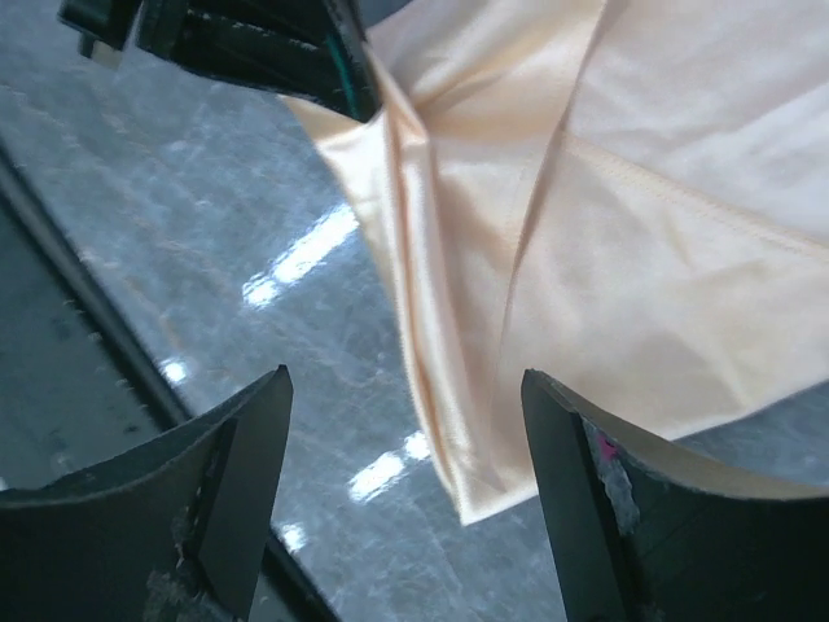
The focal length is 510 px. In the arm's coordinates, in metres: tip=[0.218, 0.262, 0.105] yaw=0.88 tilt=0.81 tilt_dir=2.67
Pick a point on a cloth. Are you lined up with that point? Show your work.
Cloth: pixel (586, 182)
Going straight down, the gripper lands at: (444, 347)
Offset right in the image ≈ 0.060 m
Offset up in the image ≈ 0.072 m
Image right, in the arm's axes = (cos(yaw), sin(yaw)) = (cos(0.88), sin(0.88)) = (0.637, 0.771)
Image up, in the arm's axes = (-sin(yaw), cos(yaw)) = (-0.771, 0.637)
Move = offset right × image right + offset up × image up = 0.060 × (0.637, 0.771) + 0.072 × (-0.771, 0.637) = (-0.017, 0.092) m
New position = tip + move = (0.218, 0.262) + (-0.017, 0.092) = (0.201, 0.354) m
Distance to move = √((-0.017)² + 0.092²) = 0.094 m
Lined up (within 0.02 m)? 0.094 ≥ 0.02, so no
